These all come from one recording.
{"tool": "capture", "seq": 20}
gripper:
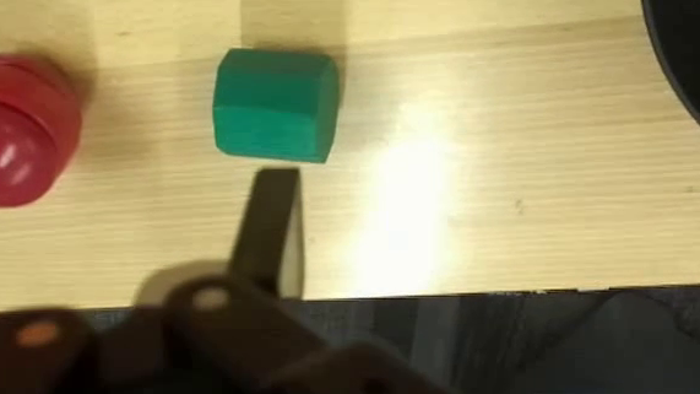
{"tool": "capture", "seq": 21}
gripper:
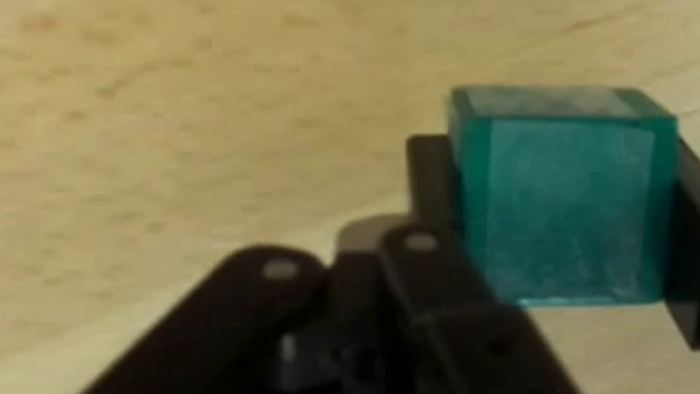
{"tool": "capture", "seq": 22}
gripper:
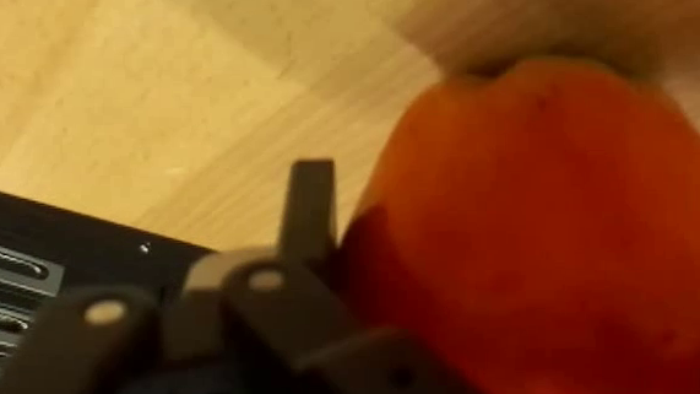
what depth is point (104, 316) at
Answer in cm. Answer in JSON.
{"answer_cm": 11.0}
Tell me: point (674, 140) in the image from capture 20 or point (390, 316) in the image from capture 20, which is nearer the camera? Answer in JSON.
{"answer": "point (674, 140) in the image from capture 20"}
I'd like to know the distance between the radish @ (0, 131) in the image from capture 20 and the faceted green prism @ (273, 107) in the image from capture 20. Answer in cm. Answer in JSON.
{"answer_cm": 9.7}
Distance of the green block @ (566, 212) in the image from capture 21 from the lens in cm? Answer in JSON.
{"answer_cm": 14.0}
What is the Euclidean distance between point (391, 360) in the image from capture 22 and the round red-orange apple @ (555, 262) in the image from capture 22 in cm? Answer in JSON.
{"answer_cm": 3.3}
